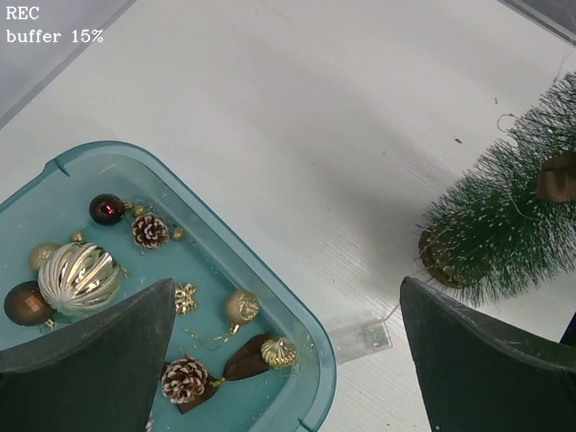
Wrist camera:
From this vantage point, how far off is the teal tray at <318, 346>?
~0.363 metres
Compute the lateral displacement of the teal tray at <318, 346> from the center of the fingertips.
Right: 0.027 metres
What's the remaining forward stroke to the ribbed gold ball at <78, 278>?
~0.129 metres
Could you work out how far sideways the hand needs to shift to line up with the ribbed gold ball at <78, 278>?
Left: 0.205 metres
